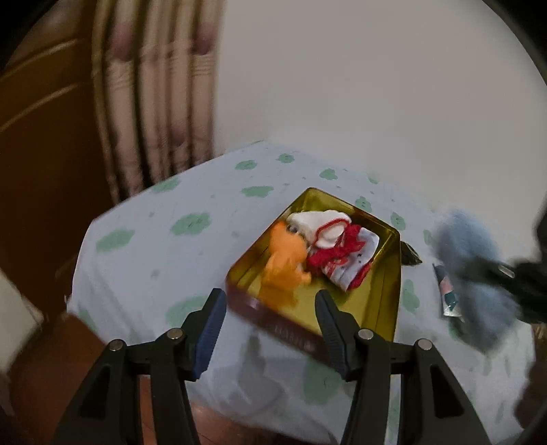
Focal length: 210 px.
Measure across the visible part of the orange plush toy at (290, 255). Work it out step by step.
Physical span: about 6.5 cm
Edges: (284, 290), (294, 233)
Span in the image = sqrt((294 - 284)^2 + (290 - 233)^2) = 58 px
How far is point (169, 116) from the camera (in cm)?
55.3
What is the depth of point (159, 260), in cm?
23.5
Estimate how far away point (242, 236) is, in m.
0.29
